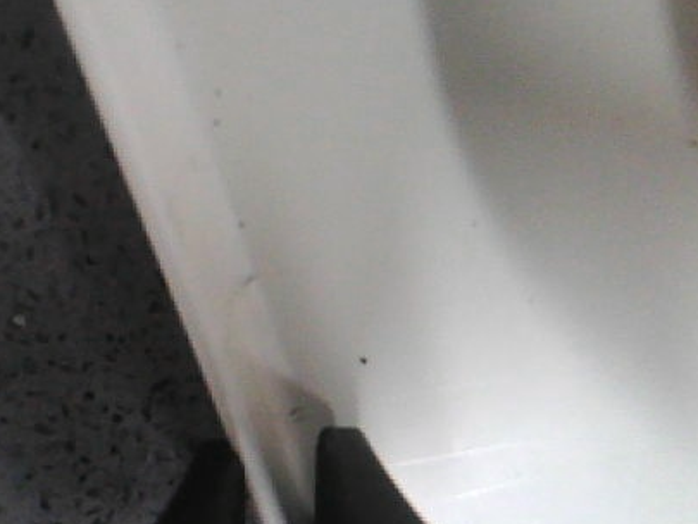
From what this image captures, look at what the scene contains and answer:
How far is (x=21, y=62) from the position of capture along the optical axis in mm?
115

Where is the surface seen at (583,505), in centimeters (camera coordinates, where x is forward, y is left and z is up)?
(13.2, -3.5, -3.7)

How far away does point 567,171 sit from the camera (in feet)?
0.40

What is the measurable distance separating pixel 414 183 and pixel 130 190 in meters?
0.04

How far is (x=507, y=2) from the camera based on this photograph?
0.377 feet

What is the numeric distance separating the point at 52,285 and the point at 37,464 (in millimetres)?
30

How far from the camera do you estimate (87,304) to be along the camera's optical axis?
123 mm

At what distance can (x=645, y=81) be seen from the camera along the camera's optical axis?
0.12 meters

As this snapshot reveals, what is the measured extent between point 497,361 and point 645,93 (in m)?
0.04

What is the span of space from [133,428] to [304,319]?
0.03 meters

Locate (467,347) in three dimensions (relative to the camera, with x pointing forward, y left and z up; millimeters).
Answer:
(126, -17, -12)

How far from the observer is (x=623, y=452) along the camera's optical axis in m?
0.13

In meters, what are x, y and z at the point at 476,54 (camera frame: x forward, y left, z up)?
(0.116, -0.017, 0.028)

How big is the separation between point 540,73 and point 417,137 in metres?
0.02

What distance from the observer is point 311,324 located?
0.12 metres

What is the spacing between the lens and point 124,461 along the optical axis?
0.13 metres

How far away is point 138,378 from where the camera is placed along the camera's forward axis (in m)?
0.13

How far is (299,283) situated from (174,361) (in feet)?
0.07
